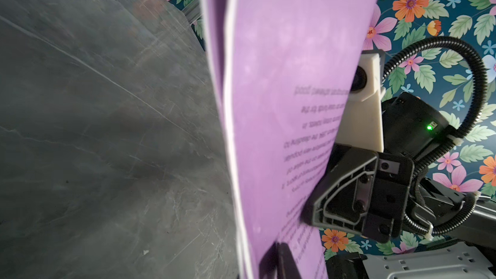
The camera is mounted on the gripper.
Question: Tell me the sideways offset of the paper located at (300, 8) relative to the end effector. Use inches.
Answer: 0.3 inches right

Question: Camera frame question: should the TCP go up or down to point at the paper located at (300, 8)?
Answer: Up

